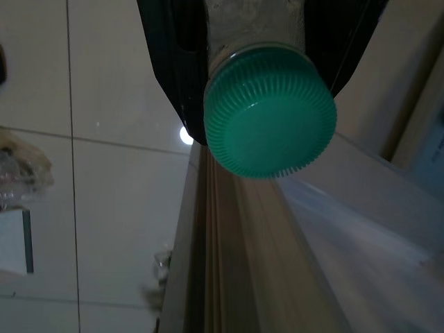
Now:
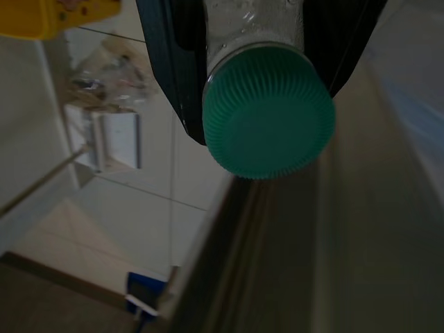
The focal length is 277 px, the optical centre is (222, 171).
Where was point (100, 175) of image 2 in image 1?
out of view
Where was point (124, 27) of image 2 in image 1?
[5, 117]
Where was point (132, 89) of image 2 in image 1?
[18, 184]
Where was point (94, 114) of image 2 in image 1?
out of view
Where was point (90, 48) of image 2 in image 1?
out of view
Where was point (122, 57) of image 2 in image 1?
[2, 150]
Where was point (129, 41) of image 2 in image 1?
[13, 132]
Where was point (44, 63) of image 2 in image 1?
out of view
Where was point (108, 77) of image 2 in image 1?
out of view
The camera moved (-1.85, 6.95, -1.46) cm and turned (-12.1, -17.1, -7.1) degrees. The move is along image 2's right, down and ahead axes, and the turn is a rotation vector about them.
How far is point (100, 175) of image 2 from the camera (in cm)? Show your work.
Match in image 1: out of view, so can't triangulate
Estimated depth ≈ 114.9 cm
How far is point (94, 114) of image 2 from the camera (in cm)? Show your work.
Match in image 1: out of view, so can't triangulate
Estimated depth ≈ 89.4 cm
